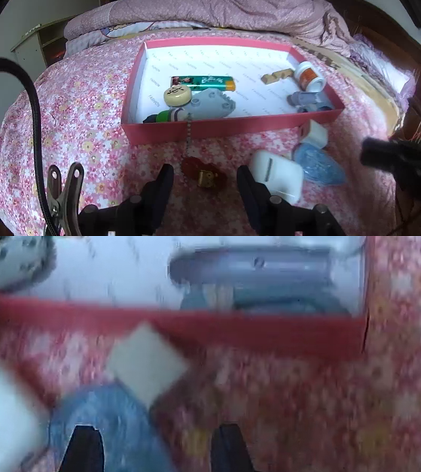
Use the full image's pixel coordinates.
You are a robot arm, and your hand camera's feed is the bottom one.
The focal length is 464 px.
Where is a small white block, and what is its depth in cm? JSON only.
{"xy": [148, 368], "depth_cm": 17.5}
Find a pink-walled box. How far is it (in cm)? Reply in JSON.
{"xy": [145, 323], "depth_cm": 19.1}
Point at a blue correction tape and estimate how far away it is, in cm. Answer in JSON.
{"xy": [136, 455], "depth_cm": 17.0}
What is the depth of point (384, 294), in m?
0.190
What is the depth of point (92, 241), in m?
0.259
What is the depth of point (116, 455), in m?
0.172
